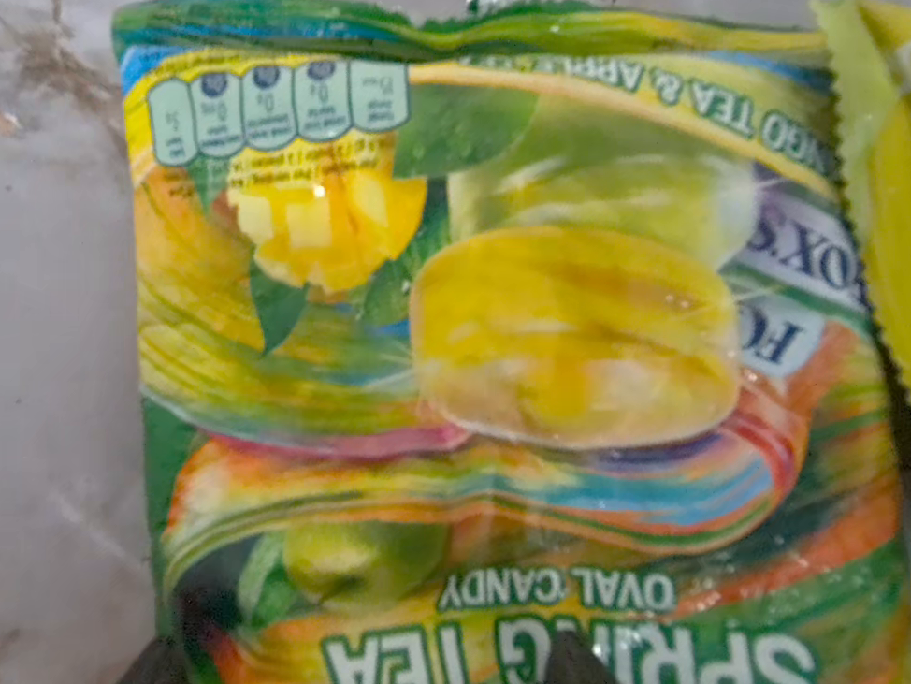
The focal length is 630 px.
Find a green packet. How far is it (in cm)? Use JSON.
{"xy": [513, 373], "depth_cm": 8.9}
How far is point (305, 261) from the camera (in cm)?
9.1
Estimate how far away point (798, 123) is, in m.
0.096
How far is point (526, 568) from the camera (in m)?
0.086
